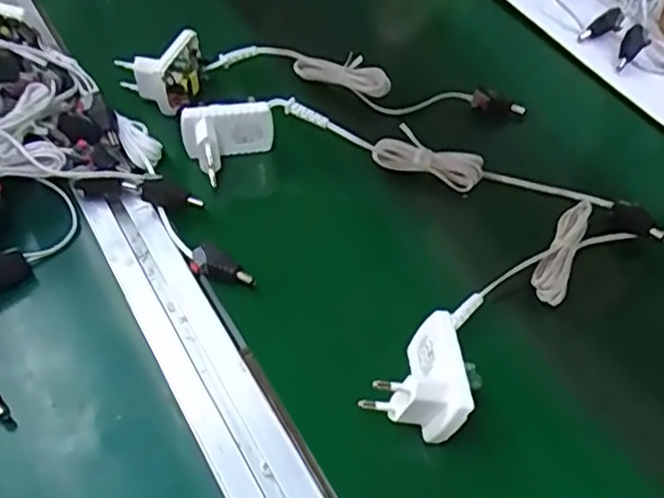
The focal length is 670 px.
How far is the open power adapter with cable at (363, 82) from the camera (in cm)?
49.2
